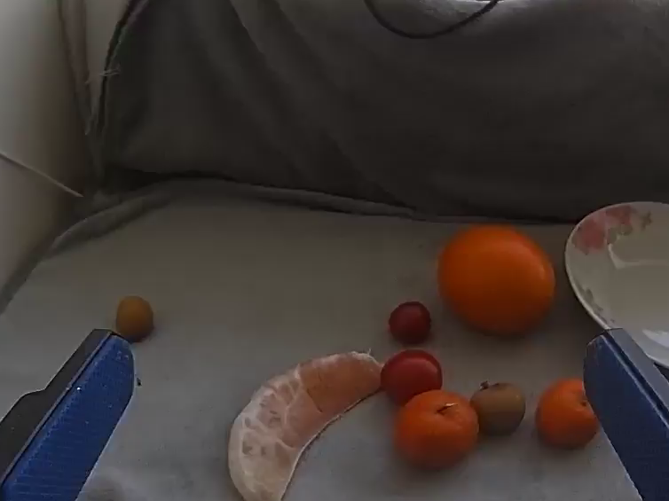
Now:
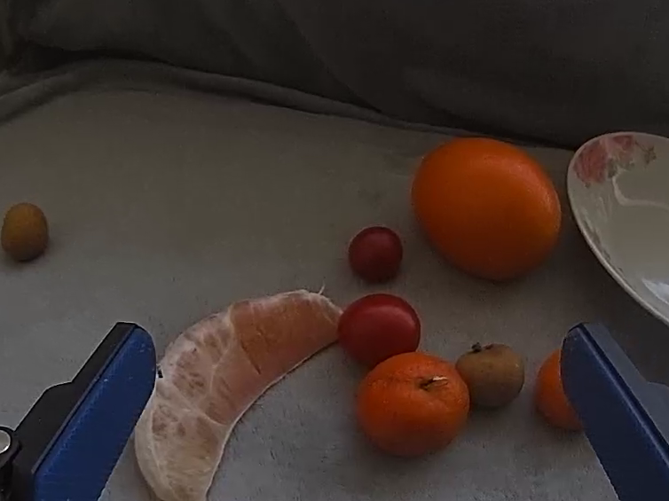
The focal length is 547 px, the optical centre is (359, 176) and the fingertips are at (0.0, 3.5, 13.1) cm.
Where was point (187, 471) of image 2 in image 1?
[268, 481]
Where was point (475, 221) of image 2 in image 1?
[486, 293]
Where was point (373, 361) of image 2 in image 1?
[405, 398]
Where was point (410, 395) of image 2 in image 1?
[429, 418]
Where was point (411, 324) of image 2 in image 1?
[434, 371]
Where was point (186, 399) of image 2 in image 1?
[267, 430]
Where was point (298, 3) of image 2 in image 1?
[336, 127]
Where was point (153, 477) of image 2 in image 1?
[242, 485]
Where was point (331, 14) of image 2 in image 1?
[364, 134]
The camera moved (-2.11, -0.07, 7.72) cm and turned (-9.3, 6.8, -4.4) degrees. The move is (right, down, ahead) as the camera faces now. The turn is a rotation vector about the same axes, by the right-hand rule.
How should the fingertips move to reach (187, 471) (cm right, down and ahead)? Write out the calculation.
Same point in image 1: (268, 481)
Lens distortion: noticeable, but triangulation still works here
With the camera's turn undone = (268, 481) rotated by (9.3, -6.8, 4.4) degrees = (190, 370)
Disparity in y = 370 − 471 = -101 px
Pixels from centre = 370 − 176 = 194 px
Depth = (focal length × move down − pixels from centre × move ahead) ÷ disparity = (547 × (-0.07) − 194 × 7.72) ÷ (-101) = (-38.29 − 1497.68) ÷ (-101) = -1535.97 ÷ (-101) = 15.2 cm
Right of the camera ≈ -5.6 cm
Down from the camera ≈ 9.6 cm
From the fingertips = (right, down, depth) − fingertips = (-5.6, 9.6, 15.2) − (0.0, 3.5, 13.1) = (-5.6, 6.1, 2.1) cm
Between the fingers? no
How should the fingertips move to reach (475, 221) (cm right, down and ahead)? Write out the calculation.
Same point in image 1: (486, 293)
Lens distortion: small
With the camera's turn undone = (486, 293) rotated by (9.3, -6.8, 4.4) degrees = (411, 208)
Disparity in x = 411 − 475 = -64 px
Pixels from centre = 411 − 359 = 52 px
Depth = (focal length × move right − pixels from centre × move ahead) ÷ disparity = (547 × (-2.11) − 52 × 7.72) ÷ (-64) = (-1154.17 − 401.44) ÷ (-64) = -1555.61 ÷ (-64) = 24.3 cm
Right of the camera = (x − centre x) × depth ÷ focal length = (475 − 359) × 24.3 ÷ 547 = 5.2 cm
Down from the camera = (y − centre y) × depth ÷ focal length = (221 − 176) × 24.3 ÷ 547 = 2.0 cm
From the fingertips = (right, down, depth) − fingertips = (5.2, 2.0, 24.3) − (0.0, 3.5, 13.1) = (5.2, -1.5, 11.2) cm
Between the fingers? no
